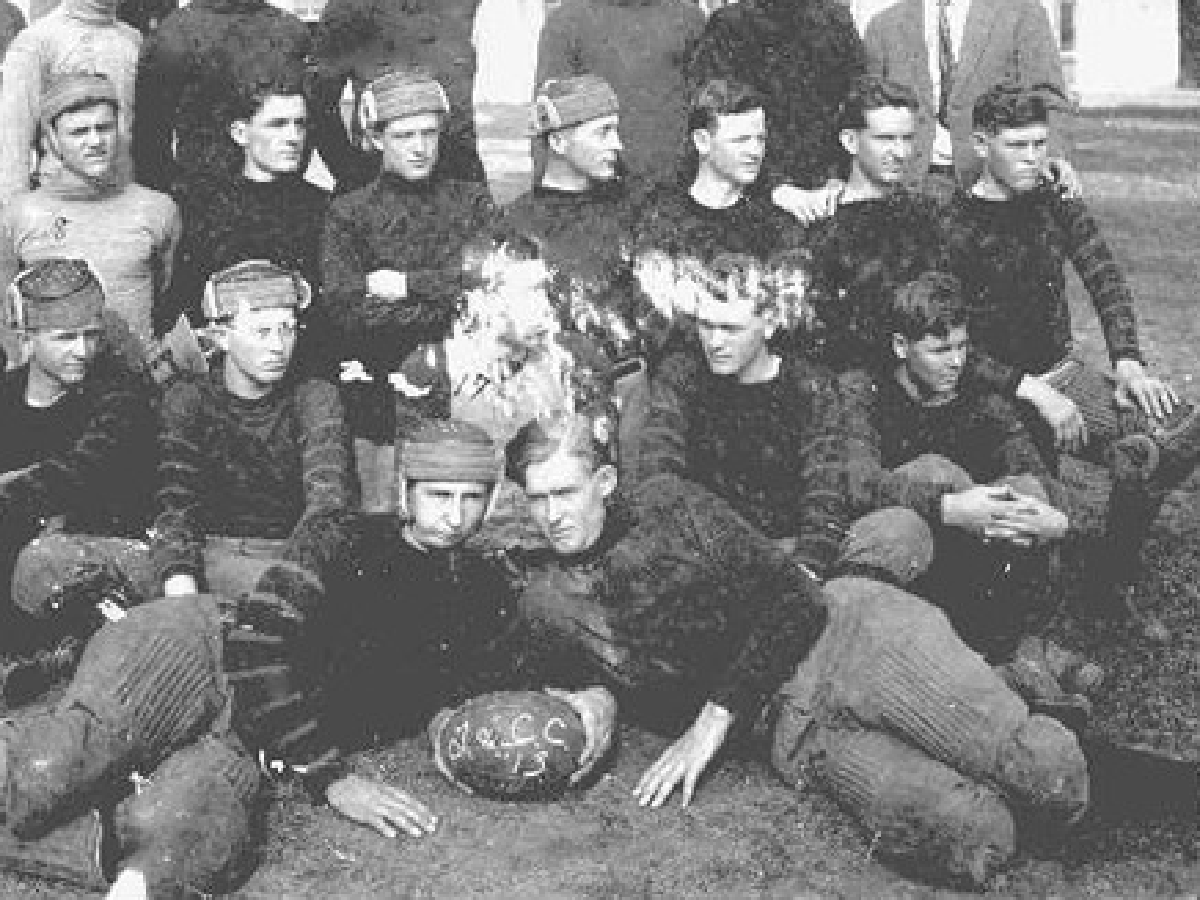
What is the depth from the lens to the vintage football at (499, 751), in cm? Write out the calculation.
Edges: (431, 745), (585, 745)
Real span across the line of sight ≈ 39.4 cm
Span in the image = 585 - 431 = 154 px
Focal length ≈ 1720 px
Distance from the camera = focal length · real span / span in the image = 1720 · 39.4 / 154 = 440.1 cm
